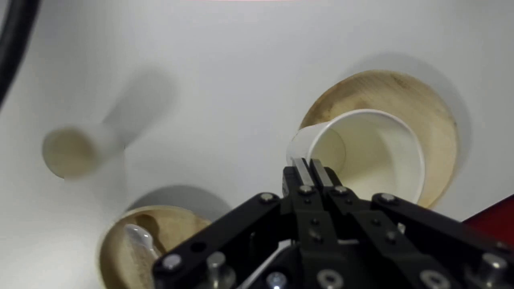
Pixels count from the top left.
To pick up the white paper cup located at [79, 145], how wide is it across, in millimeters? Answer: About 67 millimeters across.
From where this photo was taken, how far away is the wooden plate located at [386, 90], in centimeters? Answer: About 45 centimeters from the camera.
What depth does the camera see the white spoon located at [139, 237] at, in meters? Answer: Approximately 0.50 meters.
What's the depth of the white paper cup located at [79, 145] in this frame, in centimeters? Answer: Close to 40 centimeters.
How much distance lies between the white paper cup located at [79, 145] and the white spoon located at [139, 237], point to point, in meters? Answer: Looks like 0.19 meters.
